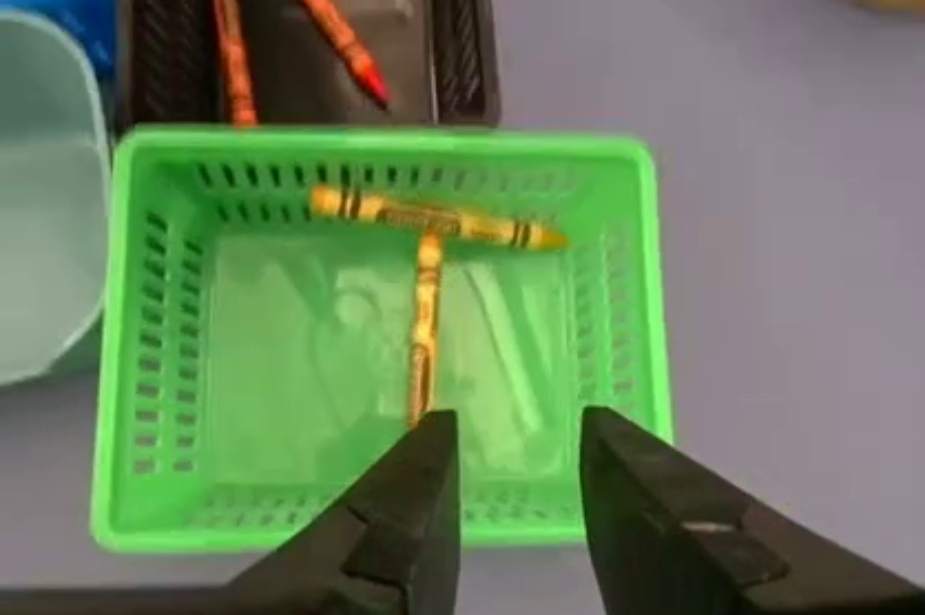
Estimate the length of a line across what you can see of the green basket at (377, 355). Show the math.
Actual span ~ 15.1 cm
Edge pixels: (105, 339), (664, 339)
Span in pixels = 664 - 105 = 559 px
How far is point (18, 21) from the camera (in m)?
0.20
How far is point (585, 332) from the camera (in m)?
0.24
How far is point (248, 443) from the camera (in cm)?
24.1
